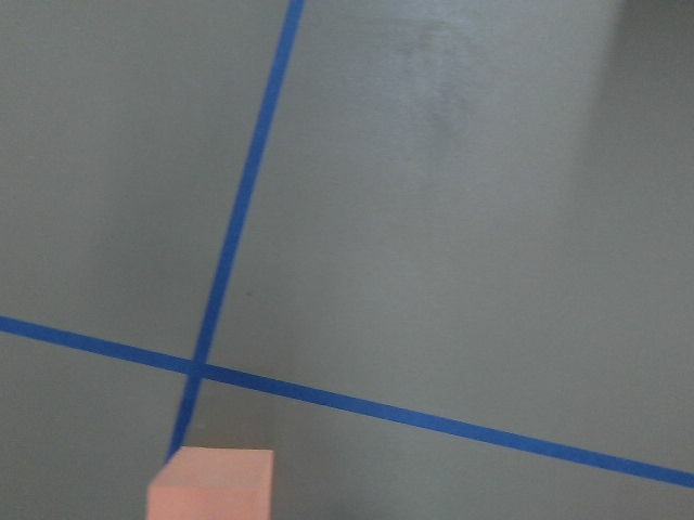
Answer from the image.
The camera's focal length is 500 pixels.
Question: depth of pixel (396, 343)
No need to be exact.
Answer: That's 339 millimeters.

Question: What's the depth to pixel (594, 453)? No need to be exact.
Answer: Looks like 344 millimeters.

Question: Estimate the camera's range to pixel (82, 447). No need to be exact.
Answer: It's 336 millimeters away.

Question: distance camera pixel (378, 248)
No need to be exact.
Answer: Maybe 338 millimeters.

Question: camera to pixel (423, 190) distance pls
No need to be exact.
Answer: Somewhere near 338 millimeters.

